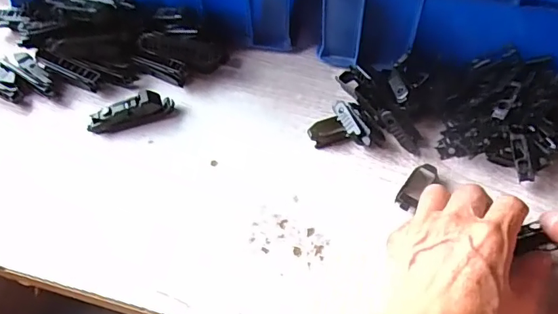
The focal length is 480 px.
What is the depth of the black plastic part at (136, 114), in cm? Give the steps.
Edges: (87, 126), (174, 102)
Physical size ≈ 8.4 cm
Size in pixels = sqrt((174 - 87)^2 + (126 - 102)^2) = 90 px
Distance from the camera = focal length * physical size / size in pixels = 480 * 8.4 / 90 = 44.8 cm
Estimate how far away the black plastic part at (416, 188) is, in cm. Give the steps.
Edges: (436, 167), (399, 205)
Physical size ≈ 4.5 cm
Size in pixels = sqrt((436 - 399)^2 + (205 - 167)^2) = 53 px
Distance from the camera = focal length * physical size / size in pixels = 480 * 4.5 / 53 = 40.8 cm
